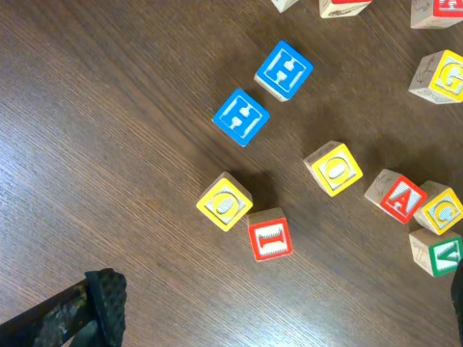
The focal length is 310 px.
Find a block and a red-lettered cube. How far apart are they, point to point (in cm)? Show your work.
Block: at (224, 203), depth ≈ 22.9 cm
Red-lettered cube: at (269, 229), depth ≈ 23.6 cm
Difference across the image ≈ 3.9 cm
Depth difference = 23.6 − 22.9 = 0.7 cm
Total distance = √(difference across the image² + depth difference²) = √(3.9² + 0.7²) = 4.0 cm
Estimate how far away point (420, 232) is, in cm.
27.8
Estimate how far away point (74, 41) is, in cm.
22.8
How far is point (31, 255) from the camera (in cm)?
24.8
